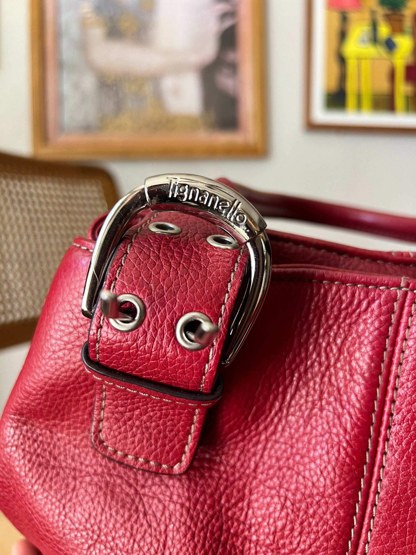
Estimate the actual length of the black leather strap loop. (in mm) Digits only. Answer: 43
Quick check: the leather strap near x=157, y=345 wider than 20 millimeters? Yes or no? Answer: Yes
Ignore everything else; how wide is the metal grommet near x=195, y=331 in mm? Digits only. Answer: 13
